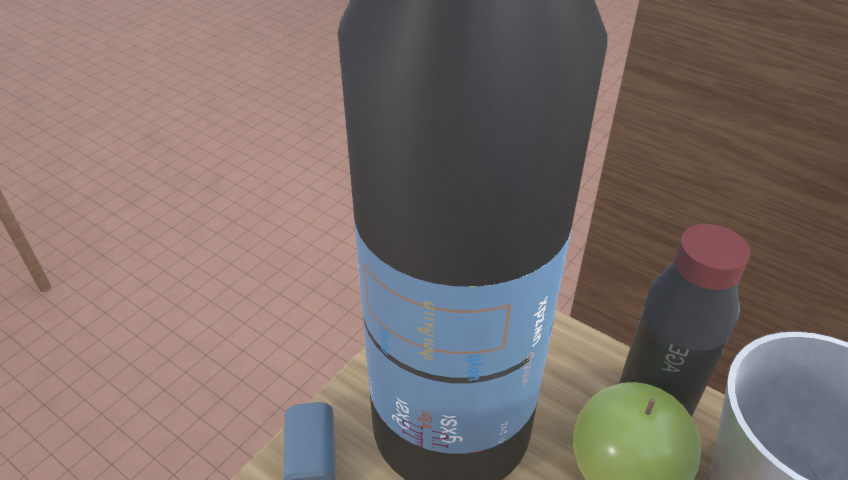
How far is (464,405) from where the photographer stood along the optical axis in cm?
30.2

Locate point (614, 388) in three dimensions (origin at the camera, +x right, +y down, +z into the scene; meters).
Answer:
(0.094, 0.074, 0.347)

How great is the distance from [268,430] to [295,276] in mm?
439

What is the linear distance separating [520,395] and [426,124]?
15.6cm

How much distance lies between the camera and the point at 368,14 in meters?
0.208

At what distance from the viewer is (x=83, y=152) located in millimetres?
2143

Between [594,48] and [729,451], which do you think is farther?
[729,451]

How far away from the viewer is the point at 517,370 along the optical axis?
11.69 inches

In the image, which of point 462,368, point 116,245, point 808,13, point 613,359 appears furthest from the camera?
point 116,245

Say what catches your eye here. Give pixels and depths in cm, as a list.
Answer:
- bottle [689,315]: 32.4 cm

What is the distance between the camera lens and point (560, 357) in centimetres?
42.0

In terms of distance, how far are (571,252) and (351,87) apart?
165.6 cm

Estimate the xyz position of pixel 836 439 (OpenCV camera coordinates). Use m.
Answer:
(0.205, 0.099, 0.348)

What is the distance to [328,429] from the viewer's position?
363 millimetres

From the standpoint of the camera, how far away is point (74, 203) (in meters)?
1.967

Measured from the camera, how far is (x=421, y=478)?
0.353m

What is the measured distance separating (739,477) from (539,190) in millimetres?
183

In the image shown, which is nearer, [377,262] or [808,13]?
[377,262]
